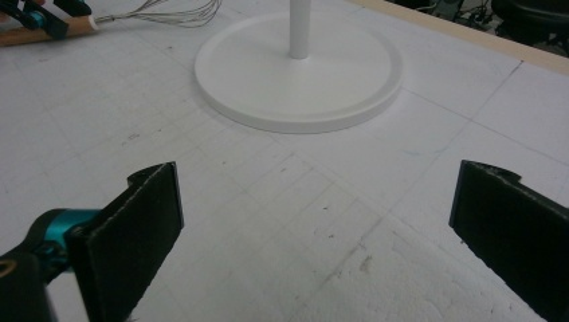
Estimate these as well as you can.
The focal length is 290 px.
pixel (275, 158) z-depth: 218 mm
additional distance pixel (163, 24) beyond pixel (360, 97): 125 mm
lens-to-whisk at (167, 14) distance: 391 mm
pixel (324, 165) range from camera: 213 mm
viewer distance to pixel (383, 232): 177 mm
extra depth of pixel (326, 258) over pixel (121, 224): 103 mm
